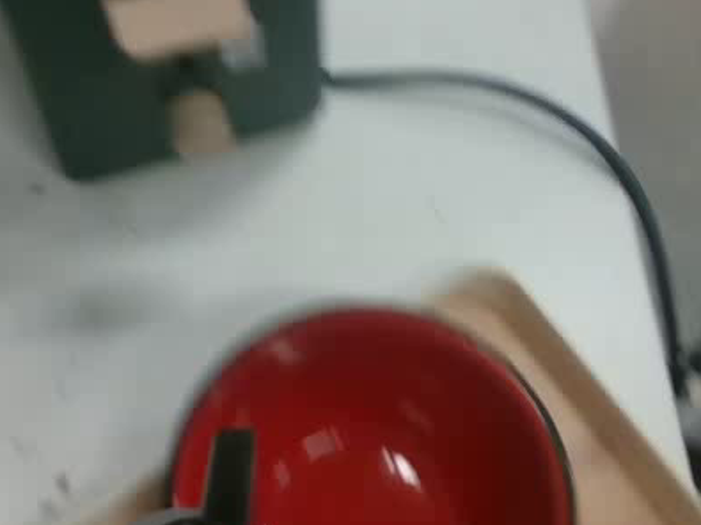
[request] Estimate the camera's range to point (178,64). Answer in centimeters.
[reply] 45.1
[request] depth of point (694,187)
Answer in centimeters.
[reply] 144.7
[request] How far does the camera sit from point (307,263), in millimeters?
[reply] 513
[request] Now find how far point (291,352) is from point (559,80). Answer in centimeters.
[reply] 22.3
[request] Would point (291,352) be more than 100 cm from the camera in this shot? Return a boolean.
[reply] False
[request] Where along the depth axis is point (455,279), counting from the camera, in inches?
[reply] 20.1
